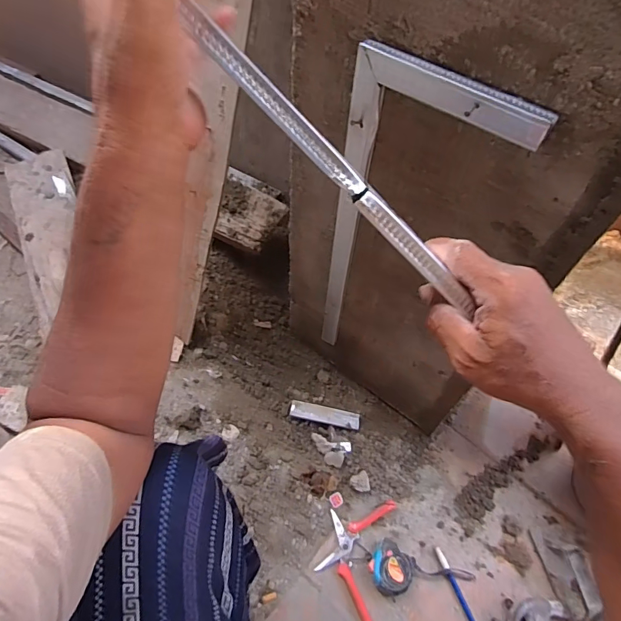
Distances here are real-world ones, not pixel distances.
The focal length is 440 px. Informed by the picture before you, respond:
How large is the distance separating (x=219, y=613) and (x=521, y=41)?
1.775 ft

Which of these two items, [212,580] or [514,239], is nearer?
[212,580]

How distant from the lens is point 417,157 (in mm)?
462

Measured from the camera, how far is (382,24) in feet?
1.269

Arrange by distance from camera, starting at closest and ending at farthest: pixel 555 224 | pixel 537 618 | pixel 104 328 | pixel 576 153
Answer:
pixel 104 328 → pixel 576 153 → pixel 555 224 → pixel 537 618

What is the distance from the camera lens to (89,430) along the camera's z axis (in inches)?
13.12

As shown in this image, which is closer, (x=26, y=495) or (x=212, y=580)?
(x=26, y=495)

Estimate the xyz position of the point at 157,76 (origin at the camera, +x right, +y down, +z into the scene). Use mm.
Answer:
(-84, -129, 241)

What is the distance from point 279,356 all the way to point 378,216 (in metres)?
0.660

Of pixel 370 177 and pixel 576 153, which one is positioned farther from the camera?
pixel 370 177

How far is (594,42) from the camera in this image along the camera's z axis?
12.08 inches

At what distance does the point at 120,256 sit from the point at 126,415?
0.130 m

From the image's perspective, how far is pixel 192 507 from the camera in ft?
1.276

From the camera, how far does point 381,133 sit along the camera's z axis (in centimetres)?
46.5

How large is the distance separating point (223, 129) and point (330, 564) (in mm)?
719

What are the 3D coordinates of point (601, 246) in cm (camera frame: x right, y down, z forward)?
(74.9, -16.6, 112.6)

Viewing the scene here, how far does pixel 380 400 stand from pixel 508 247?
0.499 metres

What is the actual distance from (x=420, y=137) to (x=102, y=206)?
316 millimetres

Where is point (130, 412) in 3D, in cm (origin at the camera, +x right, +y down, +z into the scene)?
(-14.1, 8.0, 34.4)

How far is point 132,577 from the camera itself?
355 millimetres

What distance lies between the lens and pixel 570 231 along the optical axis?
408 mm

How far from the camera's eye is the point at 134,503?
367 mm

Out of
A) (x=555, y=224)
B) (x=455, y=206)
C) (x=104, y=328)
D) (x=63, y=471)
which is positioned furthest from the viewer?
(x=455, y=206)
